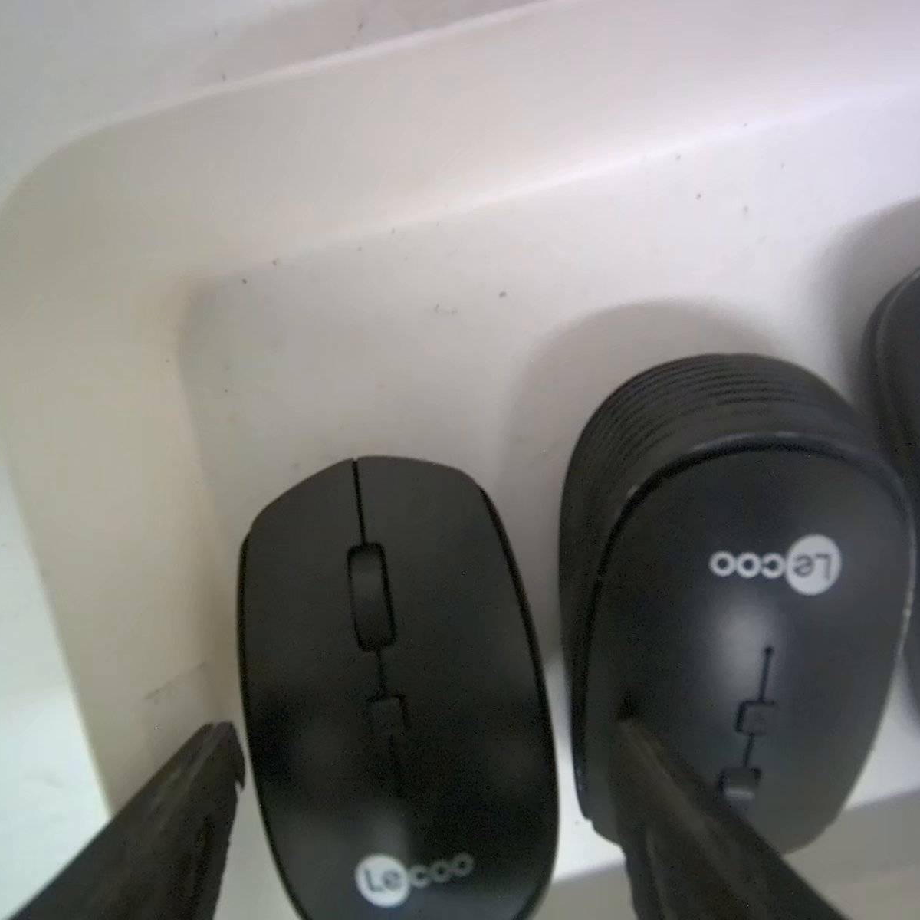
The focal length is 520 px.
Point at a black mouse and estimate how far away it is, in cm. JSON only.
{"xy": [392, 675], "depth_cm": 8.8}
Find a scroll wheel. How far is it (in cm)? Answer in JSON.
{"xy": [367, 557], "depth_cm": 9.3}
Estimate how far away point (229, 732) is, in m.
0.093
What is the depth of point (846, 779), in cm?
10.0
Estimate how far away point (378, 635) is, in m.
0.089
